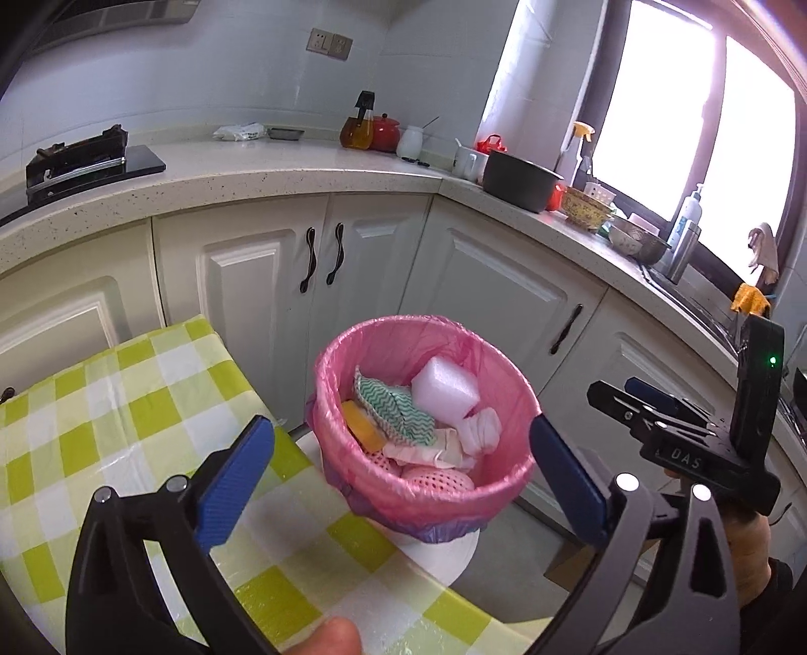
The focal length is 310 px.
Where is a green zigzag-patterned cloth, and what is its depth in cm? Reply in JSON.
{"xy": [404, 423], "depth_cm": 34.9}
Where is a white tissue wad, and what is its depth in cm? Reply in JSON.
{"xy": [444, 390], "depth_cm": 34.8}
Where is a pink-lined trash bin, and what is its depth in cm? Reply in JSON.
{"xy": [391, 348], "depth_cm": 39.7}
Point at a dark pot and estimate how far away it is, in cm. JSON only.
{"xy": [519, 183], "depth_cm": 56.8}
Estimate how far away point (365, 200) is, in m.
0.550
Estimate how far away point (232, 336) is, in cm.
48.8
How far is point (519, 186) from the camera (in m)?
0.574
